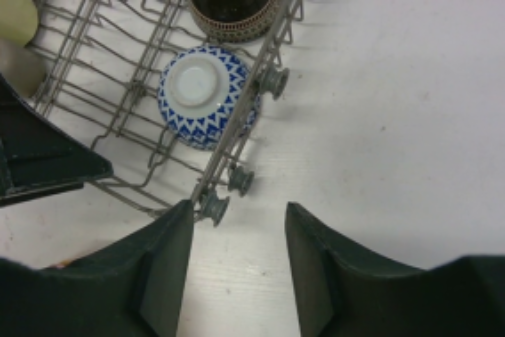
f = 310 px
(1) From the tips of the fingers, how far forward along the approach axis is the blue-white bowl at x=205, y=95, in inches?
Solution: 6.3 in
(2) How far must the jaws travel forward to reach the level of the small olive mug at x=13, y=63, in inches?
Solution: 10.1 in
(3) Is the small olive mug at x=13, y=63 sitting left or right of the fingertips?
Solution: Left
